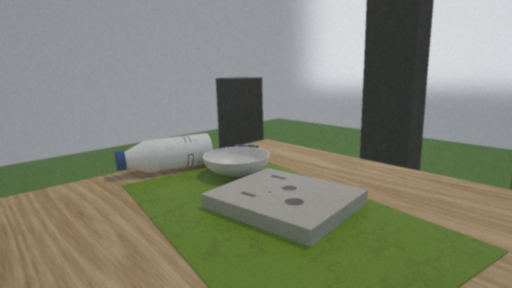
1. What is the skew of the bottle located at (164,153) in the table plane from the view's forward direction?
63°
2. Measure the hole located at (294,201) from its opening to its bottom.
7 millimeters
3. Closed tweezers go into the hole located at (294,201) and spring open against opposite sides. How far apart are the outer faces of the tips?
21 millimeters
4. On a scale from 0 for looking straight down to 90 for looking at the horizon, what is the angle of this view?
77°
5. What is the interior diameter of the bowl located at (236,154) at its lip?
99 millimeters
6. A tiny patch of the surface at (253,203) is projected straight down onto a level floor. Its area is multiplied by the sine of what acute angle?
90°
